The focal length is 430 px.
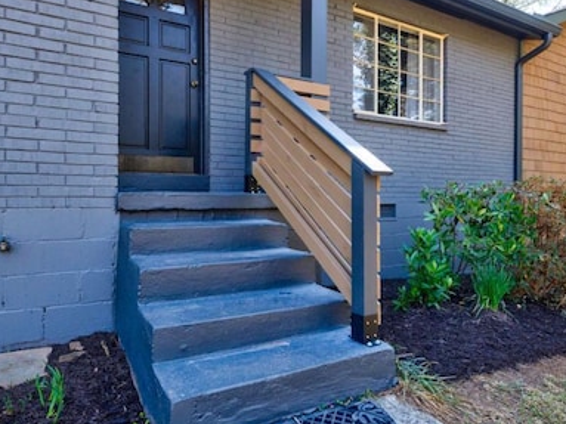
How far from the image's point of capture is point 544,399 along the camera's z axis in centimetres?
239

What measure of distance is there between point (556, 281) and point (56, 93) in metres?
4.27

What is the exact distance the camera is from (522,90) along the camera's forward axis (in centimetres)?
665

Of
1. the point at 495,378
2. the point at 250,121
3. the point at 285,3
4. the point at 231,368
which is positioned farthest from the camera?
the point at 285,3

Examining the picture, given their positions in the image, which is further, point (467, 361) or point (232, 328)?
point (467, 361)

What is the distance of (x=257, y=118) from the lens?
10.9 ft

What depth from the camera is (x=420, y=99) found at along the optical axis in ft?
18.6

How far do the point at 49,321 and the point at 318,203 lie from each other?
5.78ft

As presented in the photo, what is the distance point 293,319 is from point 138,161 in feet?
7.11

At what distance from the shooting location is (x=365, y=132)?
5030 millimetres

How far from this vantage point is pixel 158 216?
2.88 metres

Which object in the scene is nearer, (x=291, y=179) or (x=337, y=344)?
(x=337, y=344)

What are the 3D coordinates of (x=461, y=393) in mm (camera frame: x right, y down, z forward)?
(966, 986, 2370)

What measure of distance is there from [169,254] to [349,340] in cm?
116

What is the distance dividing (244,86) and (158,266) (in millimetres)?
2361

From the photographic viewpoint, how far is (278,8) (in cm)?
431

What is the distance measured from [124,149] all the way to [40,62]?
1.23 metres

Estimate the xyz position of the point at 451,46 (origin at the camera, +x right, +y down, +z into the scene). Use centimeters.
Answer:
(227, -225, 586)

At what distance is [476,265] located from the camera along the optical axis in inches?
147

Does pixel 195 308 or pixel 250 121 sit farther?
pixel 250 121

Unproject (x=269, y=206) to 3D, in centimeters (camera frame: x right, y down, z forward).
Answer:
(-11, -5, 327)

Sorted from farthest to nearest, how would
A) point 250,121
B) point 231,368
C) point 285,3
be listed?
point 285,3 > point 250,121 > point 231,368

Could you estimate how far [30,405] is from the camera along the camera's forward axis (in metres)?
1.90
